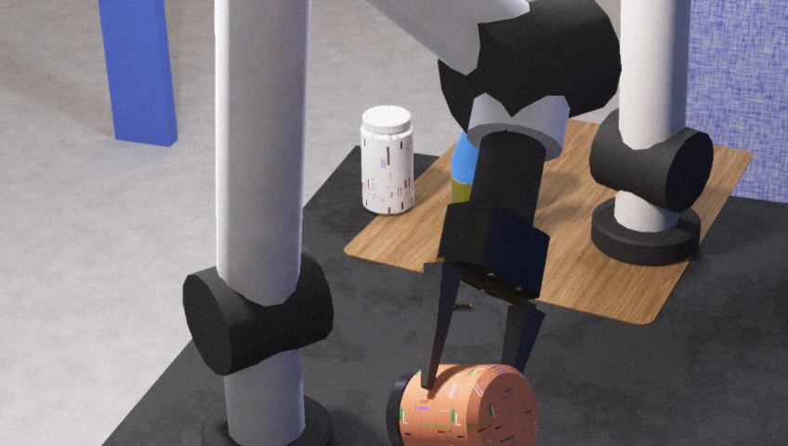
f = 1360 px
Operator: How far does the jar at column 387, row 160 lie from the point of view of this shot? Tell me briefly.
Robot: About 6.0 feet.
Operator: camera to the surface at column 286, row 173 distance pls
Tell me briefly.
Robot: Roughly 3.9 feet from the viewpoint.
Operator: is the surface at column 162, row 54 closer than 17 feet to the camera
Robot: Yep.
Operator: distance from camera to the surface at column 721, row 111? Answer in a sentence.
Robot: It's roughly 9.8 feet from the lens.
